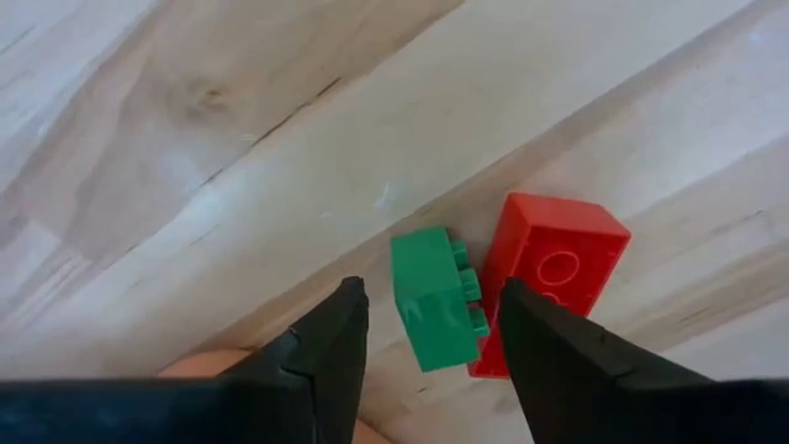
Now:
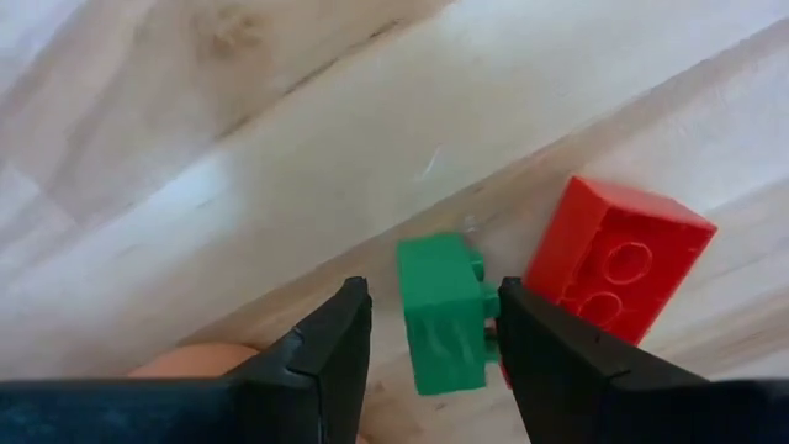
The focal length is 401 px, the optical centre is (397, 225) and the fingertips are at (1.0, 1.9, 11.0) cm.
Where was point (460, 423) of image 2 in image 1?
[443, 403]
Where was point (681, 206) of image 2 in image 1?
[605, 214]
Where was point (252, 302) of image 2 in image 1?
[248, 314]
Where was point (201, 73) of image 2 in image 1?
[180, 135]
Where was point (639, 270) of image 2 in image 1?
[570, 273]
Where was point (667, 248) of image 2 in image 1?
[590, 254]
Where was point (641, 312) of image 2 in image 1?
[576, 307]
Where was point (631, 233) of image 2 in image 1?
[559, 244]
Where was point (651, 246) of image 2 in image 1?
[577, 253]
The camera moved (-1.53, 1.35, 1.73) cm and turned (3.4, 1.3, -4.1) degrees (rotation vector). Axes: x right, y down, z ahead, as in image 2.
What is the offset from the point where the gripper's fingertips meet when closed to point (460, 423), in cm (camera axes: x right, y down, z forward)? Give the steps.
Same point in image 1: (443, 403)
Lens distortion: small
Corrected for the turn = (443, 403) rotated by (-3.4, -1.3, 4.1) degrees = (421, 434)
Parallax in x = 421 - 460 = -39 px
Pixels from centre = 421 - 397 = 24 px
Depth = (focal length * move right - pixels from centre * move ahead) / parallax = (401 * (-1.53) - 24 * 1.73) / (-39) = (-613.53 - 41.52) / (-39) = -655.05 / (-39) = 16.8 cm
Right of the camera = (x - centre x) * depth / focal length = (460 - 397) * 16.8 / 401 = 2.6 cm
Down from the camera = (y - centre y) * depth / focal length = (423 - 225) * 16.8 / 401 = 8.3 cm
Offset = (right, down, depth) - fingertips = (2.6, 8.3, 16.8) - (1.0, 1.9, 11.0) = (1.6, 6.4, 5.8) cm
If I closed now, would that point be between the fingertips? no
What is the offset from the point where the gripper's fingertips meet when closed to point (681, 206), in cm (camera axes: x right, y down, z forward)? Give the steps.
Same point in image 1: (605, 214)
Lens distortion: small
Corrected for the turn = (605, 214) rotated by (-3.4, -1.3, 4.1) degrees = (593, 252)
Parallax in x = 593 - 681 = -88 px
Pixels from centre = 593 - 397 = 196 px
Depth = (focal length * move right - pixels from centre * move ahead) / parallax = (401 * (-1.53) - 196 * 1.73) / (-88) = (-613.53 - 339.08) / (-88) = -952.61 / (-88) = 10.8 cm
Right of the camera = (x - centre x) * depth / focal length = (681 - 397) * 10.8 / 401 = 7.6 cm
Down from the camera = (y - centre y) * depth / focal length = (206 - 225) * 10.8 / 401 = -0.5 cm
Offset = (right, down, depth) - fingertips = (7.6, -0.5, 10.8) - (1.0, 1.9, 11.0) = (6.6, -2.4, -0.2) cm
If I closed now, would that point be between the fingertips? no
